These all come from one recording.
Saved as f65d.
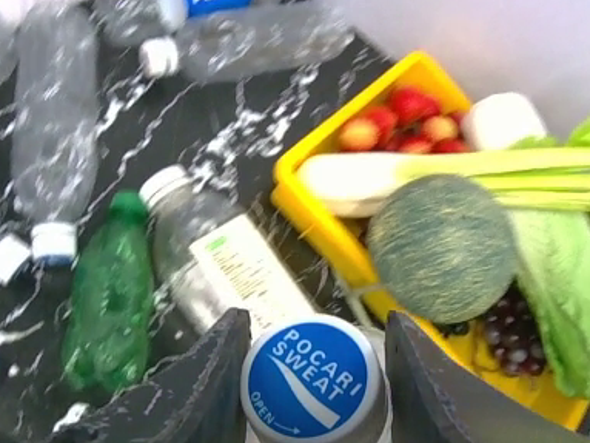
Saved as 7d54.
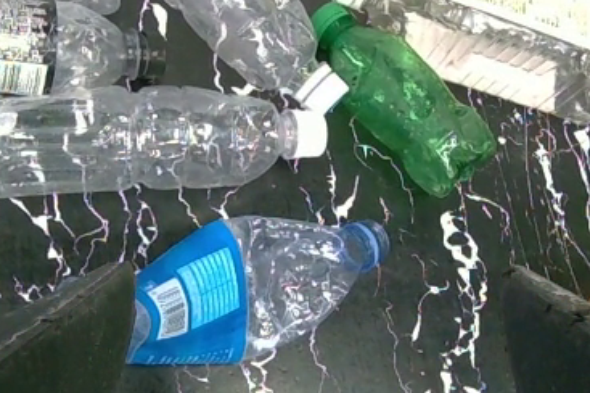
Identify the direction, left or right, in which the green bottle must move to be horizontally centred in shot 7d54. Left
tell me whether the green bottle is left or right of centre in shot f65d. Left
